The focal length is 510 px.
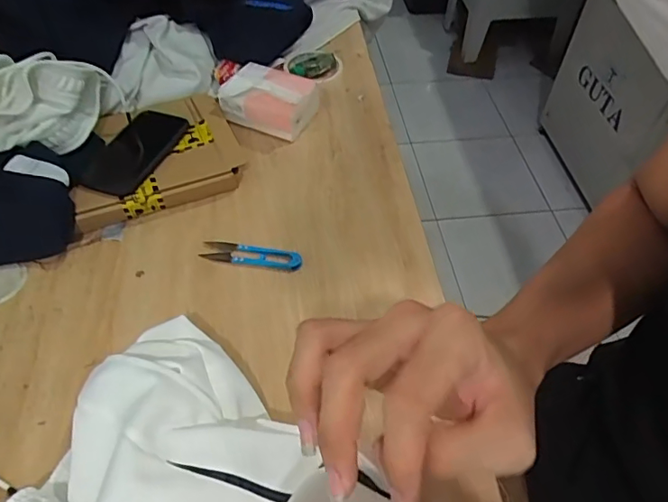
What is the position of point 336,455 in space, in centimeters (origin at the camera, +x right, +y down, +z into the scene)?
(0.1, 8.9, 22.5)

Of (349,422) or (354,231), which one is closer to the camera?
(349,422)

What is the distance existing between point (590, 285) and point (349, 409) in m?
0.226

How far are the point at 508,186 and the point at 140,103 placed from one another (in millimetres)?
1434

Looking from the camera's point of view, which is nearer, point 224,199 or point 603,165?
point 224,199

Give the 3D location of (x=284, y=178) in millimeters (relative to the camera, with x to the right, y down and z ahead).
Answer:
(-66, -97, 687)

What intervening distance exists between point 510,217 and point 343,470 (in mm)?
1690

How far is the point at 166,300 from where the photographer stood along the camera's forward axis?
0.575 m

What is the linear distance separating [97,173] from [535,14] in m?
2.068

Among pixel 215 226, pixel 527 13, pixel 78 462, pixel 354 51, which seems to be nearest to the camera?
pixel 78 462

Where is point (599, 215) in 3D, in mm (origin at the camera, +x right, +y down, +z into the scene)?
(211, -28, 410)

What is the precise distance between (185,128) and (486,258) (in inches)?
49.75

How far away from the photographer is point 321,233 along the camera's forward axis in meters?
0.635

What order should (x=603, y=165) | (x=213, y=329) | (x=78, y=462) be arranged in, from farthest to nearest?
(x=603, y=165)
(x=213, y=329)
(x=78, y=462)

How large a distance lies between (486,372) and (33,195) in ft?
1.768

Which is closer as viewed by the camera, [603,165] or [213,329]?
[213,329]

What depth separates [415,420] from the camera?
0.739 feet

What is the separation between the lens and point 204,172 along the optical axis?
2.156 feet

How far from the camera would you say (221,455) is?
39.0 cm

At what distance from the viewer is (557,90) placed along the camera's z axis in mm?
1810

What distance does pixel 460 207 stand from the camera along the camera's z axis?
1808mm

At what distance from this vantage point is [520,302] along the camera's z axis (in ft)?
1.162

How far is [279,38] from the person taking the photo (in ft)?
3.020
